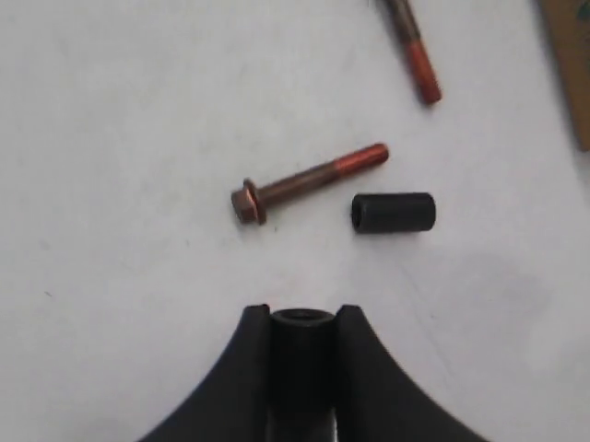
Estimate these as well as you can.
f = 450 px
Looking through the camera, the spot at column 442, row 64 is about 6.7 inches away.
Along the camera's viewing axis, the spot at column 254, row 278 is 6.5 inches out.
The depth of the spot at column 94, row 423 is 6.2 inches.
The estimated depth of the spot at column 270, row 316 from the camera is 4.2 inches.
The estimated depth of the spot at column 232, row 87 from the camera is 6.0 inches.
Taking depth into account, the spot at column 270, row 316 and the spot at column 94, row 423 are 3.7 inches apart.
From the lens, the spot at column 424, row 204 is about 6.4 inches away.
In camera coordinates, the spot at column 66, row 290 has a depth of 5.9 inches.
